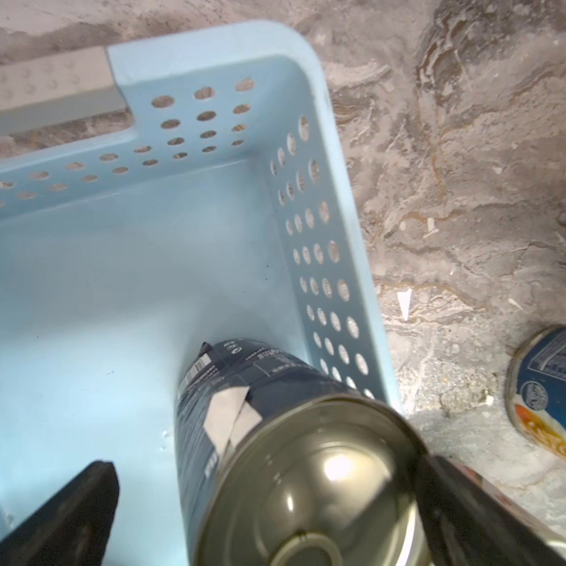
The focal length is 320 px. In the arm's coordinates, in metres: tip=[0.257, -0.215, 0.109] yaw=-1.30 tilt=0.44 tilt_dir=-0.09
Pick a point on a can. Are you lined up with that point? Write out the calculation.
Can: at (332, 470)
Where the gripper would land: (266, 469)
Gap right in the image ≈ 0.015 m
Gap up in the image ≈ 0.006 m
Image right, in the arm's axes = (cos(yaw), sin(yaw)) = (cos(-1.30), sin(-1.30)) = (0.267, -0.964)
Image up, in the arm's axes = (-sin(yaw), cos(yaw)) = (0.964, 0.267)
Move = gap right · image right + gap up · image up = 0.015 · (0.267, -0.964) + 0.006 · (0.964, 0.267) = (0.010, -0.013) m
Target = tip + move = (0.257, -0.215) + (0.010, -0.013) = (0.267, -0.228) m
Length of the move = √(0.010² + (-0.013)²) = 0.016 m
Lined up (within 0.02 m)? 0.016 < 0.02, so yes
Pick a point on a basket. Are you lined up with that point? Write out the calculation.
Basket: at (311, 205)
Where the gripper would land: (266, 469)
Gap right in the image ≈ 0.024 m
Gap up in the image ≈ 0.080 m
Image right, in the arm's axes = (cos(yaw), sin(yaw)) = (cos(-1.30), sin(-1.30)) = (0.267, -0.964)
Image up, in the arm's axes = (-sin(yaw), cos(yaw)) = (0.964, 0.267)
Move = gap right · image right + gap up · image up = 0.024 · (0.267, -0.964) + 0.080 · (0.964, 0.267) = (0.084, -0.002) m
Target = tip + move = (0.257, -0.215) + (0.084, -0.002) = (0.341, -0.217) m
Length of the move = √(0.084² + (-0.002)²) = 0.084 m
Lined up (within 0.02 m)? 0.084 ≥ 0.02, so no
